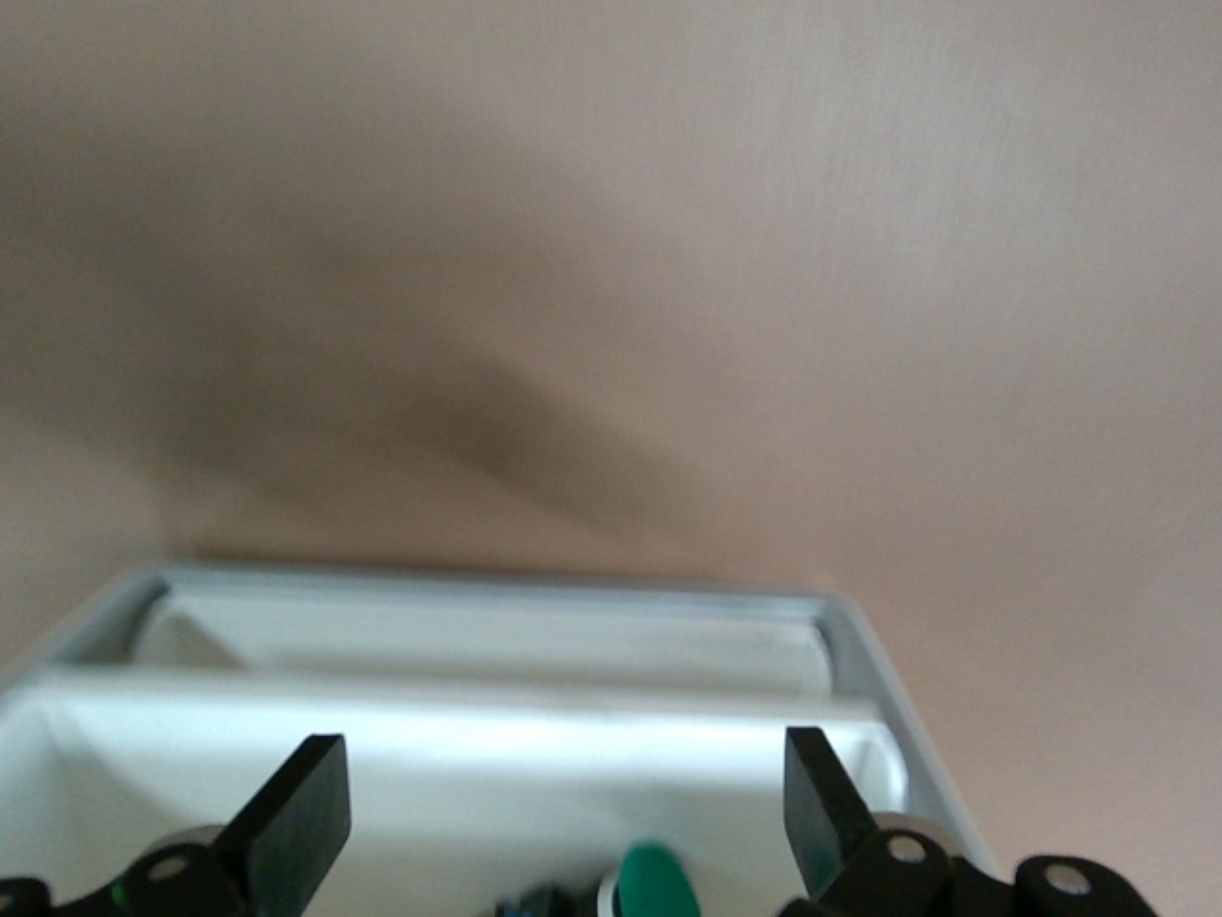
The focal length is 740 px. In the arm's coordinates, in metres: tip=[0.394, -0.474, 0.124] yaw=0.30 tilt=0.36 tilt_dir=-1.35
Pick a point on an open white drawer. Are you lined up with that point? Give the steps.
Open white drawer: pixel (480, 700)
Spot straight below the gripper: (597, 482)
Error right in the picture ≈ -0.031 m
Error up in the picture ≈ -0.025 m
Picture right, in the arm's axes = (cos(yaw), sin(yaw)) = (cos(0.30), sin(0.30)) = (0.955, 0.296)
Picture up, in the arm's axes = (-sin(yaw), cos(yaw)) = (-0.296, 0.955)
Move = error right · picture right + error up · picture up = -0.031 · (0.955, 0.296) + (-0.025) · (-0.296, 0.955) = (-0.022, -0.033) m
Target = tip + move = (0.394, -0.474) + (-0.022, -0.033) = (0.372, -0.507) m
Distance to move = √((-0.022)² + (-0.033)²) = 0.040 m
Lined up (within 0.02 m)? 0.040 ≥ 0.02, so no
